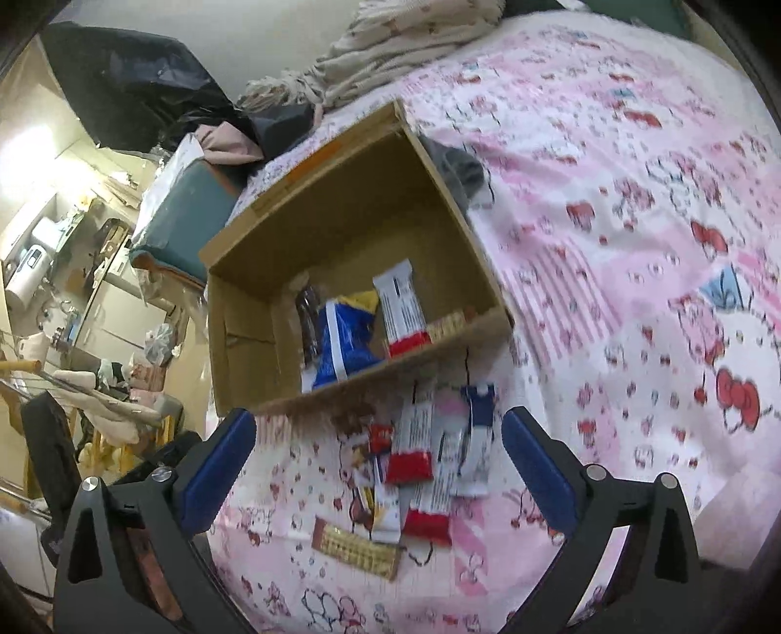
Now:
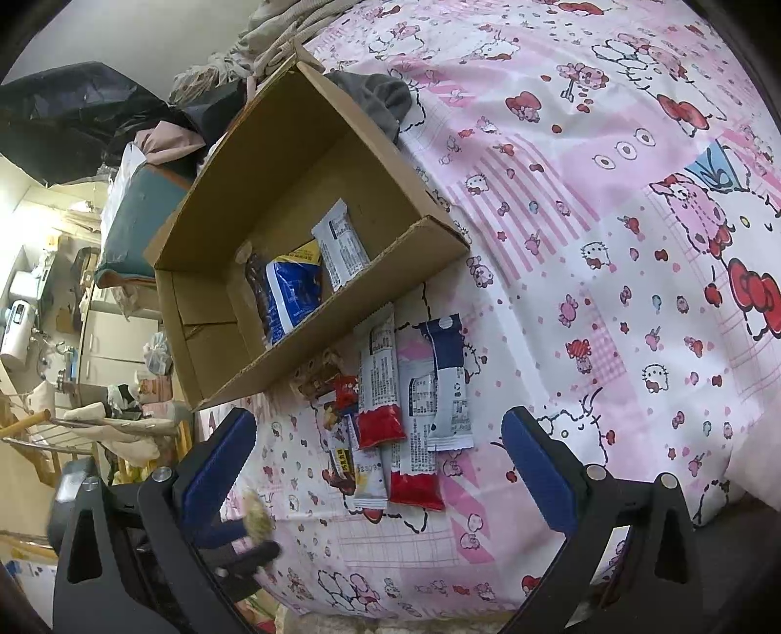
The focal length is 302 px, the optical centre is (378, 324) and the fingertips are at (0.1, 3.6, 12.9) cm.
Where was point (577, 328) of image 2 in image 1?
[589, 410]
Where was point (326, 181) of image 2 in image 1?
[396, 237]
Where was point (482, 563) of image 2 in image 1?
[475, 596]
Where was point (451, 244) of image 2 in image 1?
[504, 326]
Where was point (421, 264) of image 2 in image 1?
[477, 338]
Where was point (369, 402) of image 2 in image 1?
[405, 444]
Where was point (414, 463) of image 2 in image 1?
[434, 503]
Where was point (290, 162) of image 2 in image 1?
[367, 212]
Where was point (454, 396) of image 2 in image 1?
[481, 452]
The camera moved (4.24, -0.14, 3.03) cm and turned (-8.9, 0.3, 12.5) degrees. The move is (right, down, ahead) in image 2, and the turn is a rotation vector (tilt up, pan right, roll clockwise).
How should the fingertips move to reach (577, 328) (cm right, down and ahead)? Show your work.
Same point in image 1: (589, 410)
Lens distortion: too large to triangulate
Depth by eye ≈ 14.9 cm
Right of the camera ≈ 11.7 cm
Down from the camera ≈ 0.2 cm
Offset = (right, down, depth) - fingertips = (11.7, 0.2, 14.9) - (0.1, 3.6, 12.9) = (11.6, -3.4, 2.0) cm
If I closed now, would that point be between the fingertips? no
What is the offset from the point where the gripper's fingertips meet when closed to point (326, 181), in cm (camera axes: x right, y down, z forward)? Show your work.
Same point in image 1: (396, 237)
Lens distortion: too large to triangulate
Depth by eye ≈ 27.2 cm
Right of the camera ≈ -5.1 cm
Down from the camera ≈ -14.2 cm
Offset = (right, down, depth) - fingertips = (-5.1, -14.2, 27.2) - (0.1, 3.6, 12.9) = (-5.2, -17.8, 14.3) cm
If I closed now, would that point be between the fingertips? no
